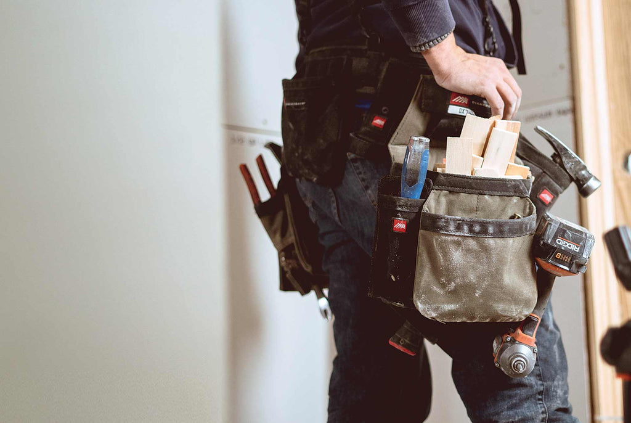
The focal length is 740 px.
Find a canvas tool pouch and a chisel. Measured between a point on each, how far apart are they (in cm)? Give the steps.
Canvas tool pouch: pixel (476, 250), depth ≈ 106.1 cm
Chisel: pixel (415, 167), depth ≈ 107.0 cm
Offset across the image ≈ 14.8 cm
Depth offset = 107.0 - 106.1 = 0.9 cm
Straight-line distance = √(offset across the image² + depth offset²) = √(14.8² + 0.9²) = 14.8 cm
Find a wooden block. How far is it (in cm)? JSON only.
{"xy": [499, 150], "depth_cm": 109.9}
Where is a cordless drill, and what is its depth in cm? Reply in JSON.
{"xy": [551, 264], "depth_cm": 106.3}
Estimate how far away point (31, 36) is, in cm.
147.0
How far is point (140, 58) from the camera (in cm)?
165.1
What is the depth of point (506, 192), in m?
1.086
